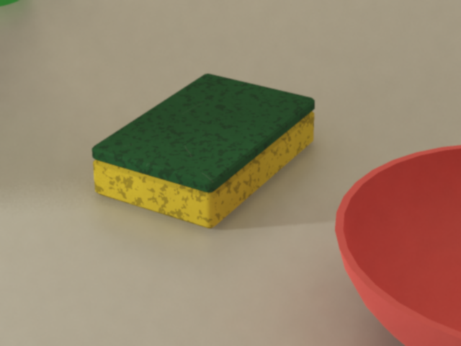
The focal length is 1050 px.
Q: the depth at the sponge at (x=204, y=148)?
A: Roughly 47.3 centimetres from the viewpoint.
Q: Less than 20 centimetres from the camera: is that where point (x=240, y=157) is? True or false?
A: False.
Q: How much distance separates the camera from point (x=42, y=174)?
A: 50.4 centimetres.
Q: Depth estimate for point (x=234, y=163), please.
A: 46.1 centimetres, roughly.
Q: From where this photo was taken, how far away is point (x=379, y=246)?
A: It's 40.9 centimetres away.
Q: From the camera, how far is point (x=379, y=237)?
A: I'd estimate 41.2 centimetres.
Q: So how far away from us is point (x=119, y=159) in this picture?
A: The camera is 46.8 centimetres from point (x=119, y=159).
